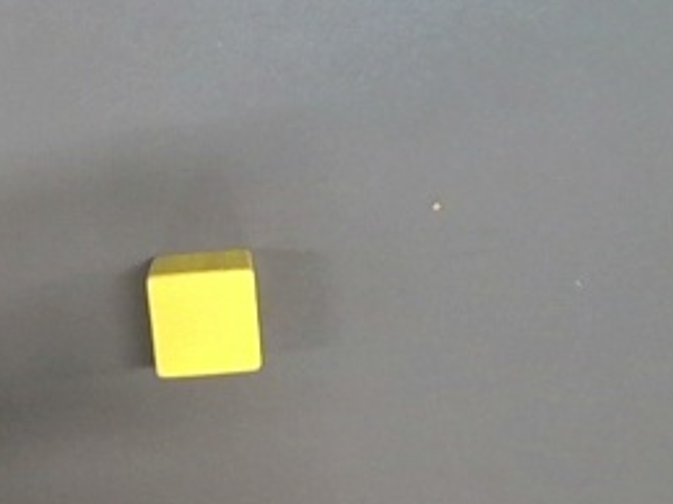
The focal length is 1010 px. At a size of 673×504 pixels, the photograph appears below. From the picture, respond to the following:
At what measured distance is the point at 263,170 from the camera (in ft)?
1.628

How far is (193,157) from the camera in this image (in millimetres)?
491

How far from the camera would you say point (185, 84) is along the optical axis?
0.484 m

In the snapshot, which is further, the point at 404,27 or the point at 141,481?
the point at 141,481

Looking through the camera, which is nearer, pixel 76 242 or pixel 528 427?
pixel 76 242

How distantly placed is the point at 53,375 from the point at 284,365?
0.120 metres

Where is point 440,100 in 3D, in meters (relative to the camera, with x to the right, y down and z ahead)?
(0.047, -0.071, 0.498)

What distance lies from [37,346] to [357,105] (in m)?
0.200

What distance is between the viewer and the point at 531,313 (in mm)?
524

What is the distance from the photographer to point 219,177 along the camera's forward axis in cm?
49.4

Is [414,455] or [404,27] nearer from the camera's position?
[404,27]

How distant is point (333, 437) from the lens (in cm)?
52.7

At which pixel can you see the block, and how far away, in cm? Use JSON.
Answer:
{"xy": [203, 313], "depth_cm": 46.0}

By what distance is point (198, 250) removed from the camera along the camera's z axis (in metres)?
0.501

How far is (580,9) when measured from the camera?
1.630 ft

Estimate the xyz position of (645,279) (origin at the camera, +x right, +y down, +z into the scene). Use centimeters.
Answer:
(15.1, 1.5, 52.7)

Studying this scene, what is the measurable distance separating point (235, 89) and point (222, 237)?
72 mm

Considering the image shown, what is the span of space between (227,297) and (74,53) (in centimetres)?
13.8
